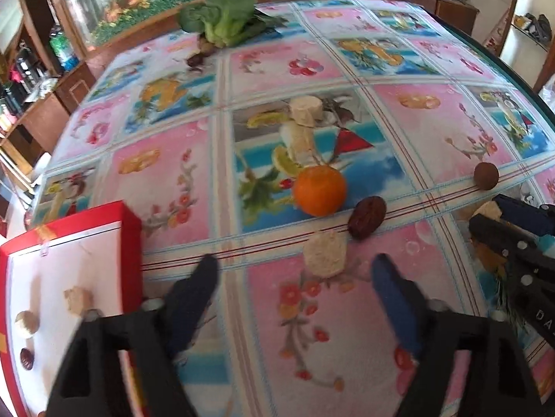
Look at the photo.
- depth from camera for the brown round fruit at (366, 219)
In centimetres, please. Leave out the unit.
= 13.0
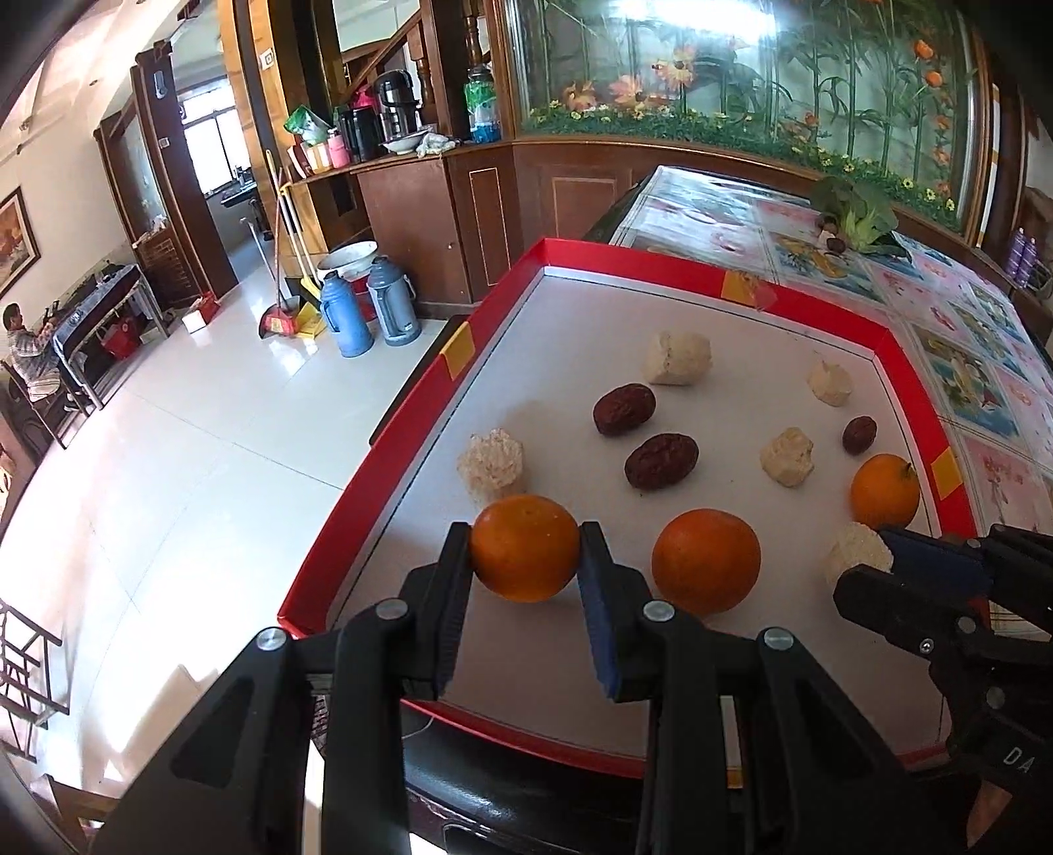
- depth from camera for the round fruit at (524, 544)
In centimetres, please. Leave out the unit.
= 10.1
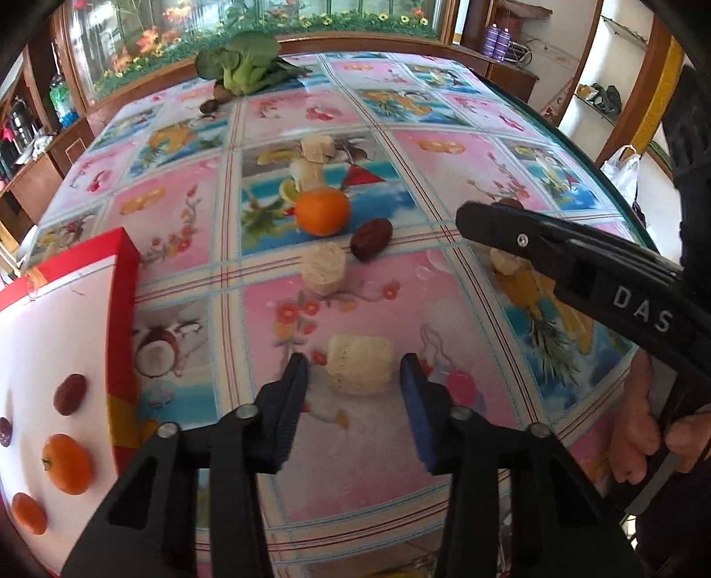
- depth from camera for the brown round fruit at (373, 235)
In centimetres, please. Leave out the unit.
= 14.7
